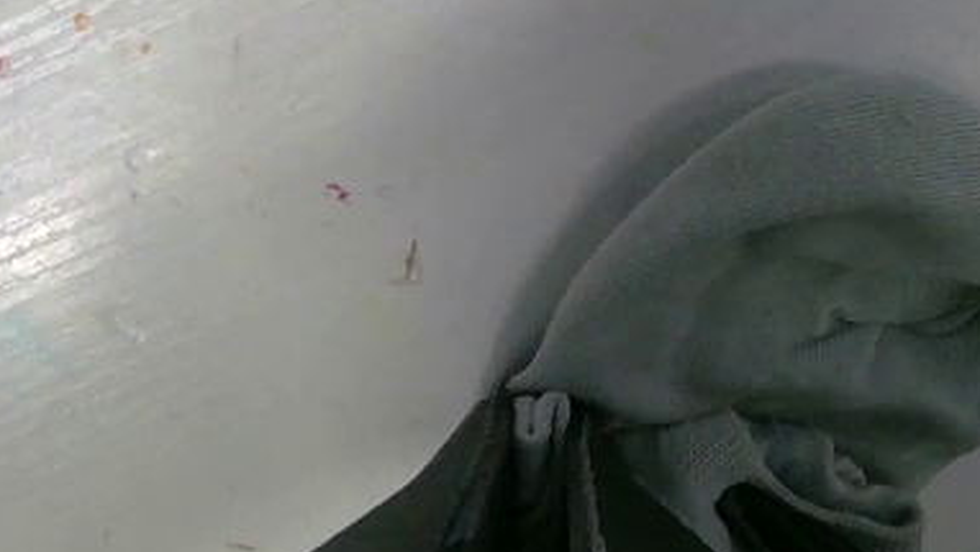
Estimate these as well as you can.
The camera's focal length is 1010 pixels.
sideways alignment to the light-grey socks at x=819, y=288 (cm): right: 4.0
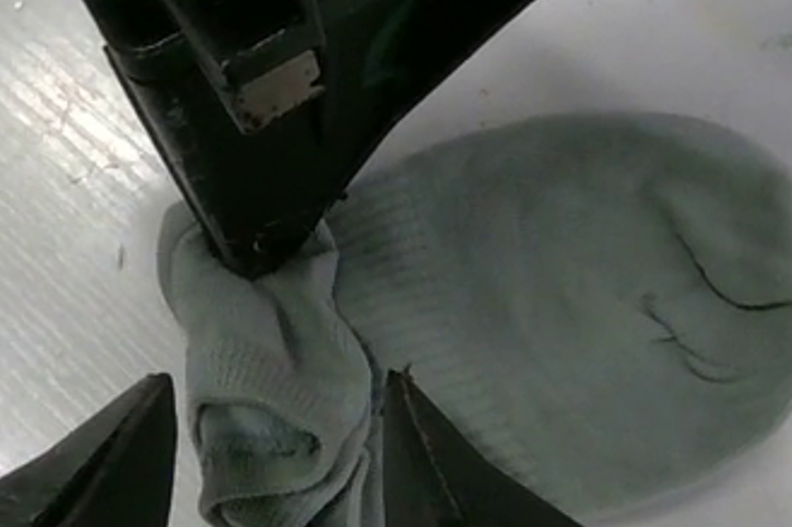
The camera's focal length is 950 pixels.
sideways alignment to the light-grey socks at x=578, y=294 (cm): right: 5.8
